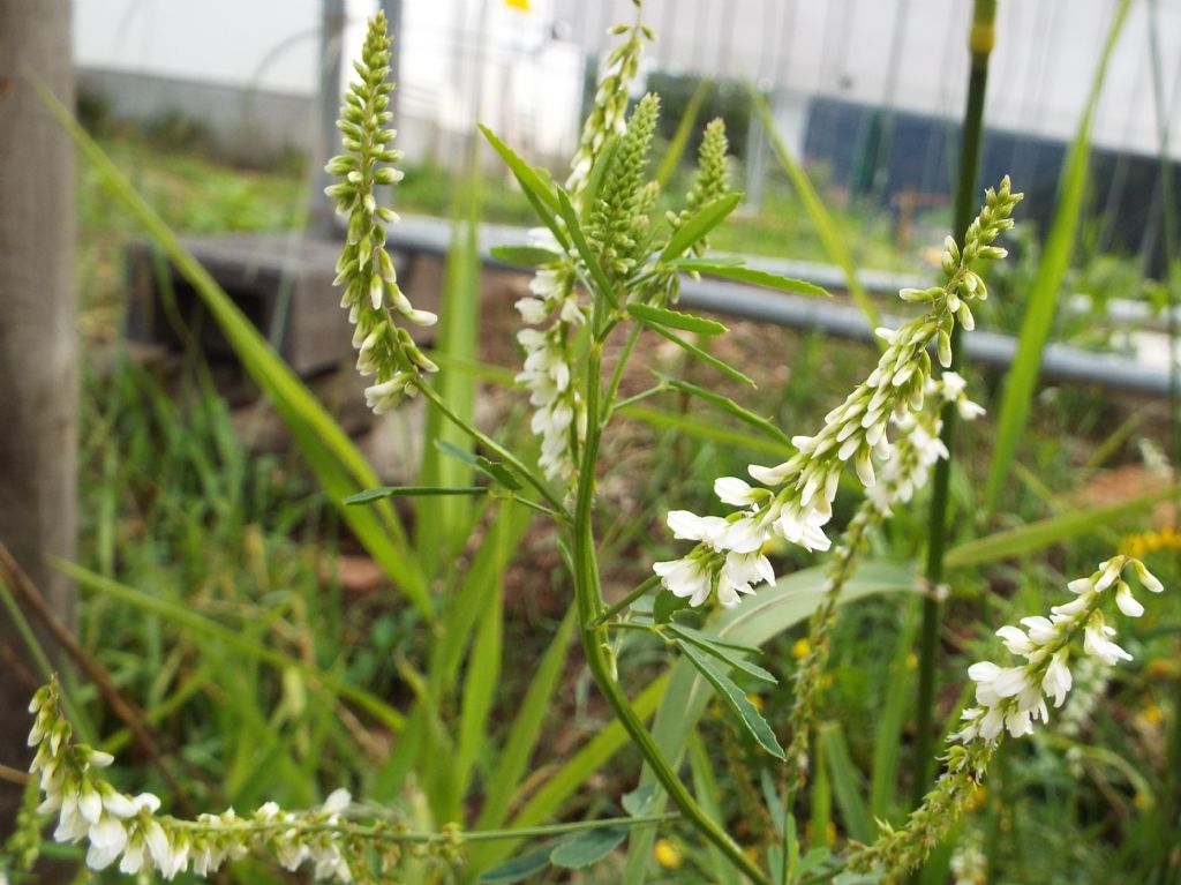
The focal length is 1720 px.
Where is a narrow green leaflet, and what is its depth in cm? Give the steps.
Location: (747, 276)
Edge pixels: (670, 261), (828, 293)
Apparent size = √((828 - 670)² + (293 - 261)²) = 161 px
Real size ≈ 2.1 cm
Distance = focal length × real size / apparent size = 1720 × 2.1 / 161 = 22.4 cm
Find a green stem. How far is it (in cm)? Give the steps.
Location: (489, 443)
Edge pixels: (415, 383), (563, 508)
Apparent size = √((563 - 415)² + (508 - 383)²) = 194 px
Real size ≈ 2.6 cm
Distance = focal length × real size / apparent size = 1720 × 2.6 / 194 = 23.1 cm
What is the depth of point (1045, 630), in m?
0.211
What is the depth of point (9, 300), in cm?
43.9
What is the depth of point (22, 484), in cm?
46.0
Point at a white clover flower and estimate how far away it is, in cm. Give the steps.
Location: (881, 405)
Edge pixels: (785, 537), (1020, 196)
Apparent size = √((1020 - 785)² + (537 - 196)²) = 414 px
Real size ≈ 4.9 cm
Distance = focal length × real size / apparent size = 1720 × 4.9 / 414 = 20.4 cm
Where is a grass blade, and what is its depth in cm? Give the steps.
Location: (273, 381)
Edge pixels: (37, 83), (429, 617)
Apparent size = √((429 - 37)² + (617 - 83)²) = 662 px
Real size ≈ 15.8 cm
Distance = focal length × real size / apparent size = 1720 × 15.8 / 662 = 41.1 cm
